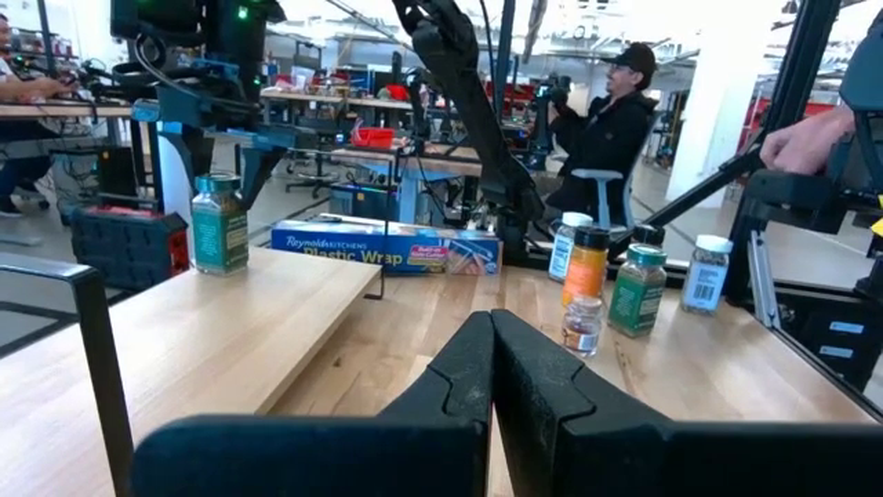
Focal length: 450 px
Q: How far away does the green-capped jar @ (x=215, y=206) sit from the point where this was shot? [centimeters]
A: Seen from the camera, the green-capped jar @ (x=215, y=206) lies at a depth of 46.6 centimeters.
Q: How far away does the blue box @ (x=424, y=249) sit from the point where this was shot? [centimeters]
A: Seen from the camera, the blue box @ (x=424, y=249) lies at a depth of 68.0 centimeters.
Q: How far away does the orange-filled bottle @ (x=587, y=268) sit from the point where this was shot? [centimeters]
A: Seen from the camera, the orange-filled bottle @ (x=587, y=268) lies at a depth of 58.8 centimeters.
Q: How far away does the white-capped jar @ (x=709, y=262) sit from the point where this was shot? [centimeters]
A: Seen from the camera, the white-capped jar @ (x=709, y=262) lies at a depth of 61.4 centimeters.
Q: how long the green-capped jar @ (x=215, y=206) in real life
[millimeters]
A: Lengthwise, the green-capped jar @ (x=215, y=206) comes in at around 109 millimeters.
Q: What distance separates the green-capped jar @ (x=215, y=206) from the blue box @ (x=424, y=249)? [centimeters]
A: The green-capped jar @ (x=215, y=206) and the blue box @ (x=424, y=249) are 30.2 centimeters apart.
